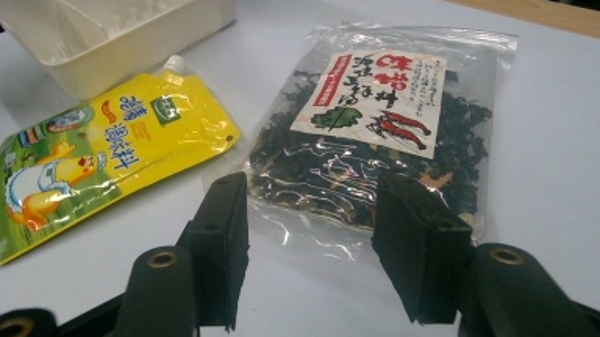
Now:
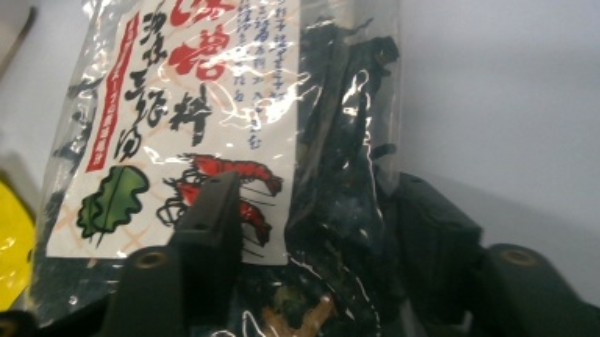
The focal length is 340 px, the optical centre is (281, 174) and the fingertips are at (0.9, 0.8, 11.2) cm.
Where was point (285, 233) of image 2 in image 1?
[433, 149]
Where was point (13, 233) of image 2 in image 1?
[224, 120]
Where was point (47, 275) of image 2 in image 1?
[289, 138]
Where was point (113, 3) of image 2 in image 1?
[330, 45]
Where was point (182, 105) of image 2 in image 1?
[381, 93]
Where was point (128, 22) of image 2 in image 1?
[341, 56]
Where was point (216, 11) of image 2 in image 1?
[402, 68]
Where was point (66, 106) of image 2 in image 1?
[291, 79]
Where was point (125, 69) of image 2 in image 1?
[343, 73]
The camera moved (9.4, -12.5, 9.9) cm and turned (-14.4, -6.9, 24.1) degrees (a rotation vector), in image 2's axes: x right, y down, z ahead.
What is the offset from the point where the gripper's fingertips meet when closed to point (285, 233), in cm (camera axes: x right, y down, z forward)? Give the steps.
In image 1: (433, 149)
Lens distortion: small
Without the rotation = (433, 149) rotated by (14.4, 6.9, -24.1) degrees = (452, -23)
Disparity in y = -23 - 233 = -256 px
Pixels from centre = -23 - 174 = -197 px
Depth = (focal length × move down - pixels from centre × move ahead) / disparity = (340 × (-12.5) - (-197) × 9.9) / (-256) = (-4250 - (-1950.3)) / (-256) = -2299.7 / (-256) = 9.0 cm
Right of the camera = (x - centre x) × depth / focal length = (285 - 281) × 9.0 / 340 = 0.1 cm
Down from the camera = (y - centre y) × depth / focal length = (233 - 174) × 9.0 / 340 = 1.6 cm
Offset = (right, down, depth) - fingertips = (0.1, 1.6, 9.0) - (0.9, 0.8, 11.2) = (-0.8, 0.8, -2.2) cm
Between the fingers? yes
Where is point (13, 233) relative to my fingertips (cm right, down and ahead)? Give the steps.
In image 1: (224, 120)
Lens distortion: small
Without the rotation = (224, 120) rotated by (14.4, 6.9, -24.1) degrees = (226, 53)
Disparity in x = 226 - 13 = 213 px
Pixels from centre = 226 - 281 = -55 px
Depth = (focal length × move right - pixels from centre × move ahead) / disparity = (340 × 9.4 - (-55) × 9.9) / 213 = (3196 - (-544.5)) / 213 = 3740.5 / 213 = 17.6 cm
Right of the camera = (x - centre x) × depth / focal length = (13 - 281) × 17.6 / 340 = -13.9 cm
Down from the camera = (y - centre y) × depth / focal length = (233 - 174) × 17.6 / 340 = 3.1 cm
Offset = (right, down, depth) - fingertips = (-13.9, 3.1, 17.6) - (0.9, 0.8, 11.2) = (-14.8, 2.3, 6.4) cm
Between the fingers? no
